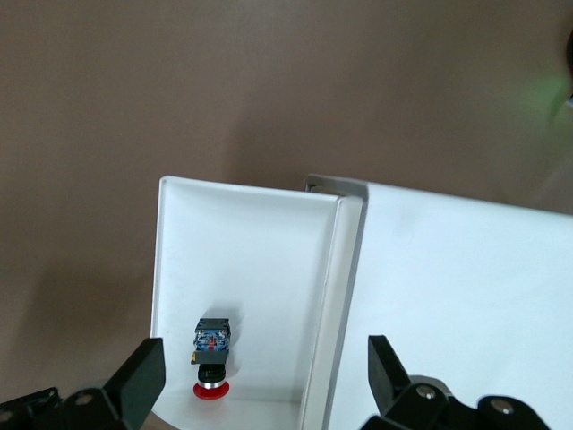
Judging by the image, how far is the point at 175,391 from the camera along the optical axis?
0.403 metres

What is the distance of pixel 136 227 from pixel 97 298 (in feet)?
0.411

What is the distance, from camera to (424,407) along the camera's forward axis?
0.097m

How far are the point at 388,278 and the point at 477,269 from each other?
9.4cm

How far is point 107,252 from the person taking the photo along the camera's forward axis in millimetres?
508

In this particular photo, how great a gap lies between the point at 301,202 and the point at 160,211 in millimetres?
148

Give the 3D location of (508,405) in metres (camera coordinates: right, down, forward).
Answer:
(0.060, 0.052, 0.094)

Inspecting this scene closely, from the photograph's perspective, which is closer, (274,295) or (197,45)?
(274,295)

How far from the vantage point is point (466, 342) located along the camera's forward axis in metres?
0.360

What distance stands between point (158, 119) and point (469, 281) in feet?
1.448

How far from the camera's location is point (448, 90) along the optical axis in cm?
52.3

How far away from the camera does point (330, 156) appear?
20.54 inches

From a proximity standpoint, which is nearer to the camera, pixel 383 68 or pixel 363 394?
pixel 363 394

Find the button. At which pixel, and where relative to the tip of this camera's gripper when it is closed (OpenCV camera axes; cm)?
(209, 354), offset (-7.3, 8.6, 20.0)

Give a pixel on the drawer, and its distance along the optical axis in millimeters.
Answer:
(260, 269), 387 millimeters

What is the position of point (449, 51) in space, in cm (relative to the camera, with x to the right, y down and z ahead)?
(24.1, -24.6, 51.3)

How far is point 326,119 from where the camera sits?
1.678 ft

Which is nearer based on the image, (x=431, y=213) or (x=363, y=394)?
(x=431, y=213)

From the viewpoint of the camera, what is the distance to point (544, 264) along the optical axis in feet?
1.161
